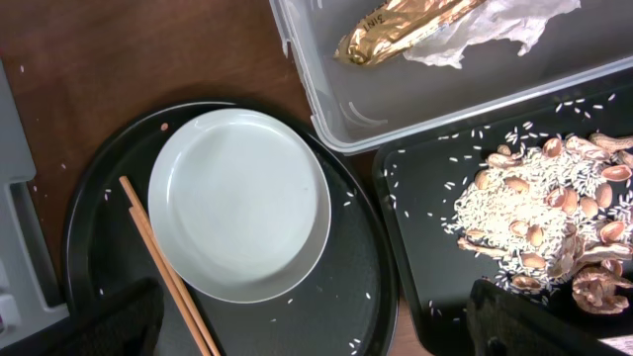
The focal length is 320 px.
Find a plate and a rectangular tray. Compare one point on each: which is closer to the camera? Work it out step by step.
Plate: pixel (238, 198), depth ≈ 32.2 cm
Rectangular tray: pixel (381, 103), depth ≈ 28.9 cm
Comparison: 28.9 < 32.2
Closer to the camera: rectangular tray
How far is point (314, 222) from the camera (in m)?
0.307
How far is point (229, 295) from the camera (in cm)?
32.5
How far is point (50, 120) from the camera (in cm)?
36.7
